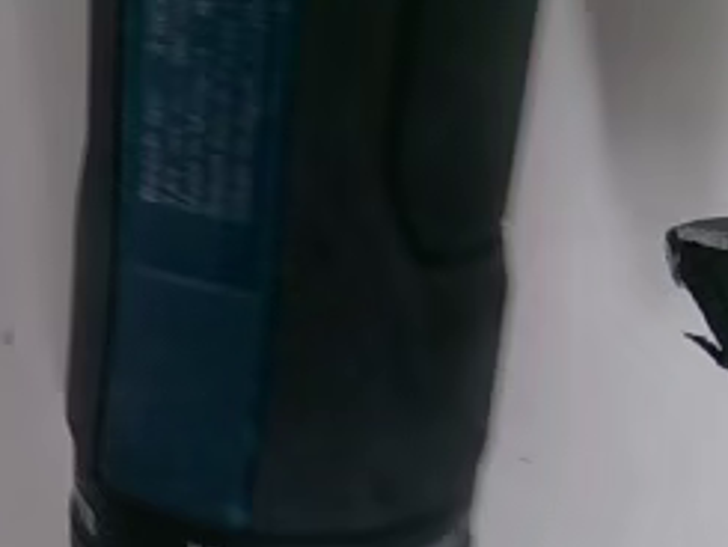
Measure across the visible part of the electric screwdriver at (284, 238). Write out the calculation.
Physical size ≈ 3.2 cm
Edges: (78, 231), (500, 247)
Size in the image = √((500 − 78)² + (247 − 231)²) = 422 px
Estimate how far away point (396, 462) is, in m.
0.093
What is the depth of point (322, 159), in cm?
8.3
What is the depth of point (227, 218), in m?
0.085
